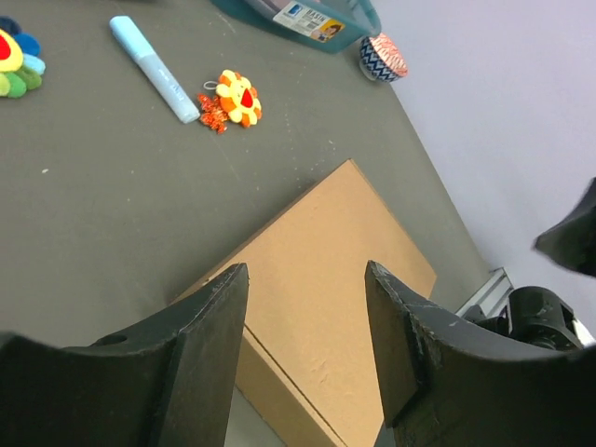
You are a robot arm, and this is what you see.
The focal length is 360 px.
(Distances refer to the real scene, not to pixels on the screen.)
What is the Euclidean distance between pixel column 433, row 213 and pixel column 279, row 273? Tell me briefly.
Roughly 469 mm in a straight line.
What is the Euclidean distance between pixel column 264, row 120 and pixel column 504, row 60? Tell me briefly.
Roughly 544 mm in a straight line.
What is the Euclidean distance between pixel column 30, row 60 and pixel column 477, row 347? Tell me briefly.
Roughly 359 mm in a straight line.
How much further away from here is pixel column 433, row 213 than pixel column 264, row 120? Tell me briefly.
Close to 217 mm.
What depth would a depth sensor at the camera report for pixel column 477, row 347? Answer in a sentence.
I'd say 65 mm.
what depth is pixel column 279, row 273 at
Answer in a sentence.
It's about 291 mm away.
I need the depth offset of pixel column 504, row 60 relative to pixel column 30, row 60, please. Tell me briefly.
About 425 mm further away.
